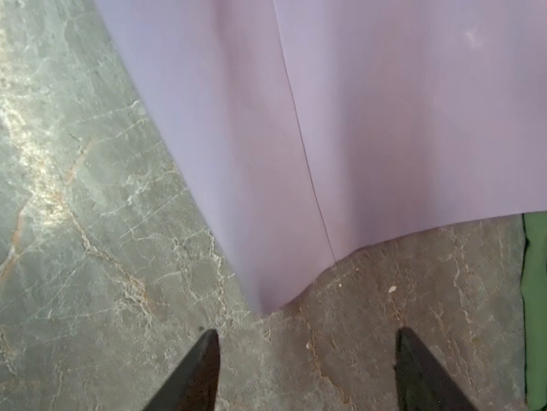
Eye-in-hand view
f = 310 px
Question: So how far is the surface at (400, 164) from the surface at (371, 193)?
Answer: 2.4 centimeters.

Question: The surface at (444, 248) and the surface at (532, 27): which is further from the camera?
Answer: The surface at (444, 248).

Question: What distance separates the surface at (400, 164) from the camera?
Answer: 18.2 centimeters.

Question: Identify whichever of the surface at (105, 228) and the surface at (373, 296) lies farther from the camera.
Answer: The surface at (373, 296).

Question: What's the depth to the surface at (371, 193)?
Answer: 18.5 centimeters.

Question: what is distance of the surface at (397, 279) to the camera
Answer: 20.8 centimeters.

